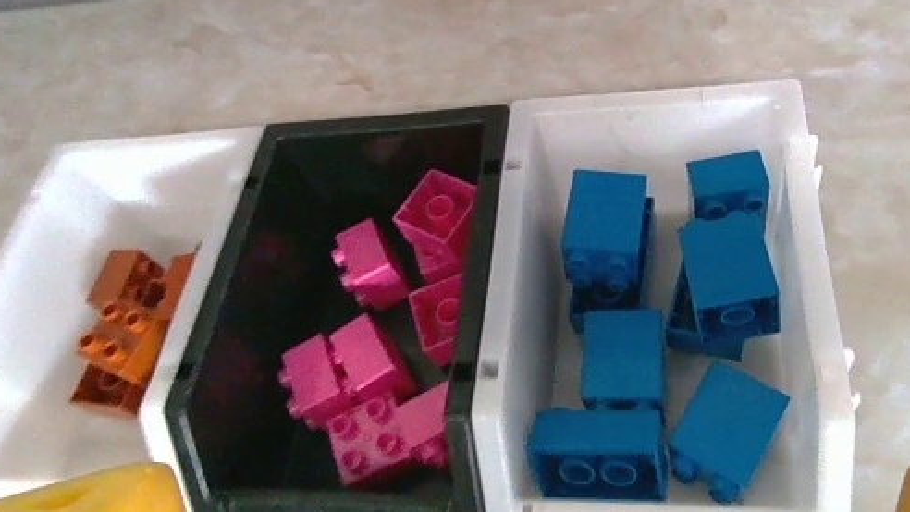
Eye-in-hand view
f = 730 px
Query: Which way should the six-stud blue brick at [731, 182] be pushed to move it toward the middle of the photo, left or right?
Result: left
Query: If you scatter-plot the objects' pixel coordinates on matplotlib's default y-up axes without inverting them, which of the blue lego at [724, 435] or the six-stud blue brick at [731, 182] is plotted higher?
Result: the blue lego
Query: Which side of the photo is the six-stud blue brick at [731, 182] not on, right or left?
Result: left
